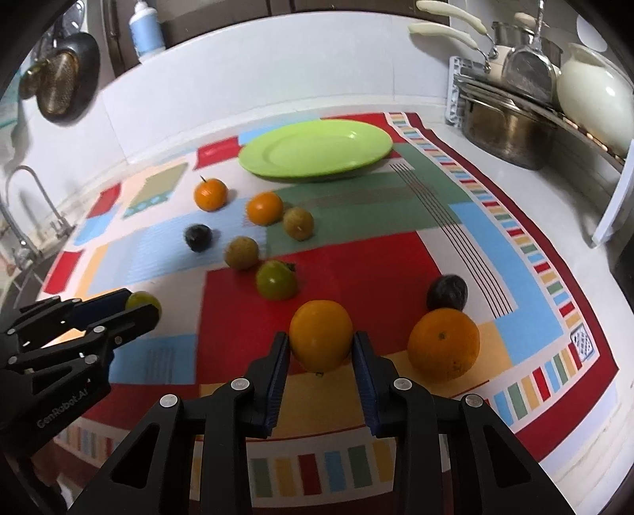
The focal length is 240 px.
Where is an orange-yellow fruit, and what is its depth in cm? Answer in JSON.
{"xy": [321, 333], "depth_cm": 10.1}
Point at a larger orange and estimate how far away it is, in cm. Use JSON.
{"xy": [443, 345], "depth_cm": 10.5}
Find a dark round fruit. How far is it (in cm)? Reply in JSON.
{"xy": [447, 292], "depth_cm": 13.4}
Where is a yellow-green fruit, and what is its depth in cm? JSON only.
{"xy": [141, 299], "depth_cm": 12.8}
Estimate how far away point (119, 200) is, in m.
0.352
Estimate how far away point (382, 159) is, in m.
0.294
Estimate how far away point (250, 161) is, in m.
0.296
